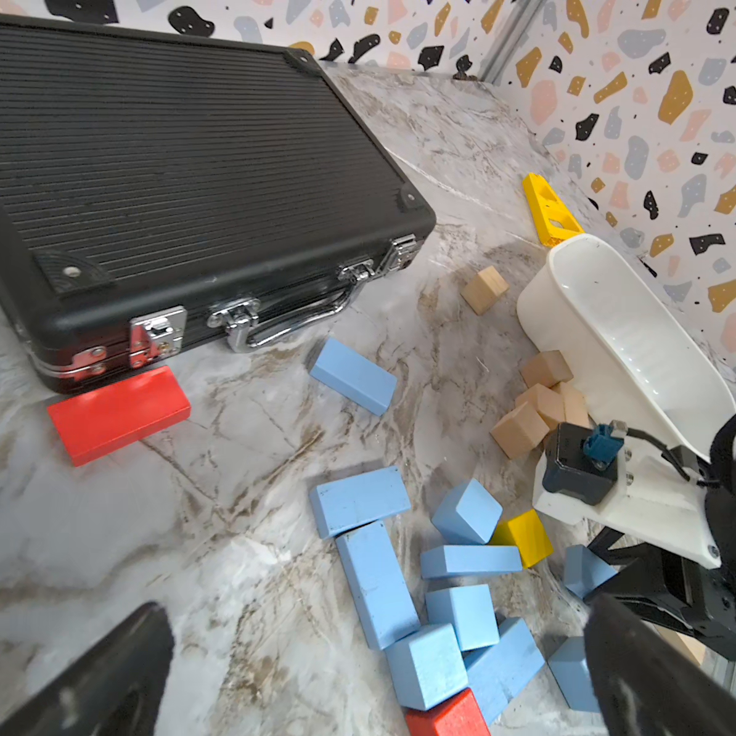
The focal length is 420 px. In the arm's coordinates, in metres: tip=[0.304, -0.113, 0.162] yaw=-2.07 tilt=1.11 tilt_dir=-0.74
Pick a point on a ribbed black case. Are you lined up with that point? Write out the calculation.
Ribbed black case: pixel (156, 173)
Spot straight below the gripper: (250, 654)
Error right in the picture ≈ -0.103 m
Error up in the picture ≈ 0.218 m
Picture right, in the arm's axes = (cos(yaw), sin(yaw)) = (cos(-2.07), sin(-2.07)) = (-0.479, -0.878)
Picture up, in the arm's axes = (-sin(yaw), cos(yaw)) = (0.878, -0.479)
Move = error right · picture right + error up · picture up = -0.103 · (-0.479, -0.878) + 0.218 · (0.878, -0.479) = (0.241, -0.014) m
New position = tip + move = (0.304, -0.113) + (0.241, -0.014) = (0.545, -0.127) m
Distance to move = √(0.241² + (-0.014)²) = 0.241 m
Lined up (within 0.02 m)? 0.241 ≥ 0.02, so no
